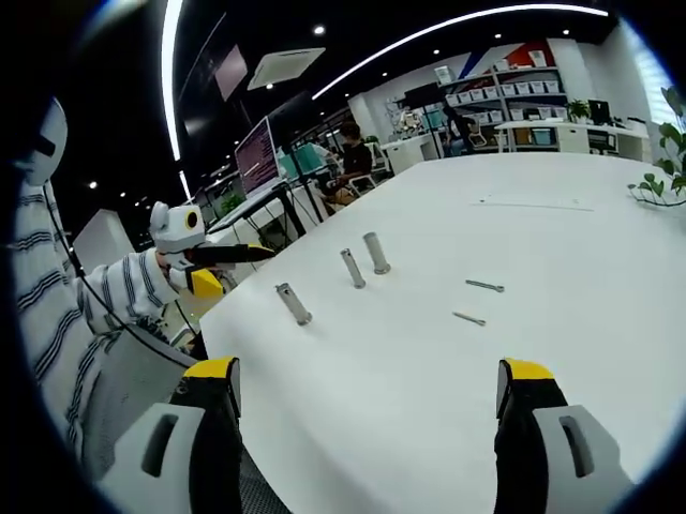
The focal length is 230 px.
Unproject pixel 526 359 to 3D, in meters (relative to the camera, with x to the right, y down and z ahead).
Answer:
(0.149, 0.086, 0.147)

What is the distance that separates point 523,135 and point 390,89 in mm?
3473

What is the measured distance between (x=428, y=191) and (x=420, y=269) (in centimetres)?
38.3

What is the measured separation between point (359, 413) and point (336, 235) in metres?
0.465

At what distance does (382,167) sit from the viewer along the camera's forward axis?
3575 millimetres

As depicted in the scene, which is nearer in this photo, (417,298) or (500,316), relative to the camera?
(500,316)

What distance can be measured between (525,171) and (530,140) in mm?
4460

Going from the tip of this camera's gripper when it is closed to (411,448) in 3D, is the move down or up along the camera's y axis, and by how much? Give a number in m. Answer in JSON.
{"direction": "down", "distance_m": 0.082}

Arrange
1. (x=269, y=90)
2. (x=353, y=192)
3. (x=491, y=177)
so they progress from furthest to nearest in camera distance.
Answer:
1. (x=269, y=90)
2. (x=353, y=192)
3. (x=491, y=177)

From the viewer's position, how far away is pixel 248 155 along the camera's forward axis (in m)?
0.768

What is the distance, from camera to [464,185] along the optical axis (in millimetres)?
558

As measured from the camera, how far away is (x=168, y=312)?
3.144 metres

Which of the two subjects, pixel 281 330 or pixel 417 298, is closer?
pixel 417 298

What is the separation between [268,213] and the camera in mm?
1924

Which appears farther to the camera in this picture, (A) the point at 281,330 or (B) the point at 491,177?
(B) the point at 491,177

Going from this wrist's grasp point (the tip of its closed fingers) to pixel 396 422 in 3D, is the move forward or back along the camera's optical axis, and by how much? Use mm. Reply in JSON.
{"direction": "forward", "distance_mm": 28}

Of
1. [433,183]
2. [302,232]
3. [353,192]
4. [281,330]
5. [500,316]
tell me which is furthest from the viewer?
[353,192]

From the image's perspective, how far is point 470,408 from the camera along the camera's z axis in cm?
13.8

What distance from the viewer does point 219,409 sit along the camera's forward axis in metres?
0.079

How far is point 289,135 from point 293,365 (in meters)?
1.947

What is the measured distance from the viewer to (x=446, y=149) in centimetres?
357.2

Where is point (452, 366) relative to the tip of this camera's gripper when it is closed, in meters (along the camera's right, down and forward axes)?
(0.082, 0.033, 0.053)

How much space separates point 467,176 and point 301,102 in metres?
1.601

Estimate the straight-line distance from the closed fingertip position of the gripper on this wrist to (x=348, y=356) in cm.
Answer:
12.1

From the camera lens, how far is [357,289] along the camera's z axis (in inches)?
13.46

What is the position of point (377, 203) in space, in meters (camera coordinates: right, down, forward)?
(0.060, -0.179, 0.681)

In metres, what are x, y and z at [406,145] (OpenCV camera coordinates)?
(0.745, -1.806, 3.121)
